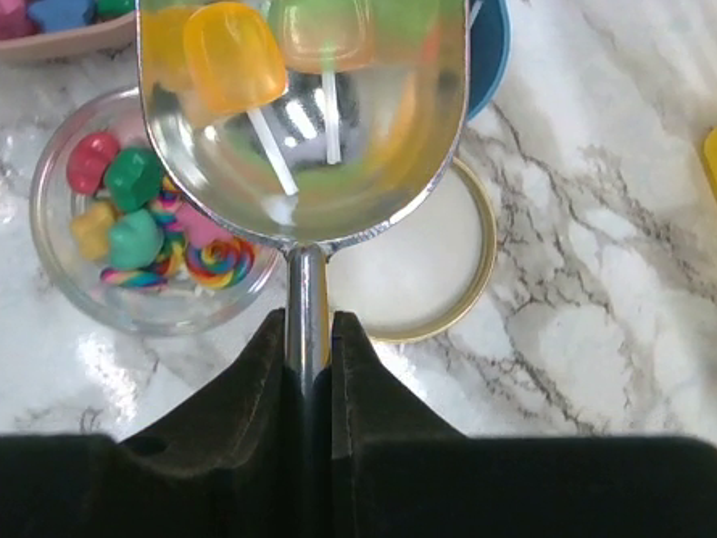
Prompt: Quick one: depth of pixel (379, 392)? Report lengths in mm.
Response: approximately 97 millimetres

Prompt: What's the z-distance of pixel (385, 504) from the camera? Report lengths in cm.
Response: approximately 3.3 centimetres

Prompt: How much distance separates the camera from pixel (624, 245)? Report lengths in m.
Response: approximately 0.308 metres

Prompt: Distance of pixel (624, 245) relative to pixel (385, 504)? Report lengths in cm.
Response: approximately 30.4 centimetres

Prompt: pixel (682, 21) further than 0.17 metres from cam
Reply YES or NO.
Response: YES

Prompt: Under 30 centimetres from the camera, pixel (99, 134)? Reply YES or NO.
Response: YES

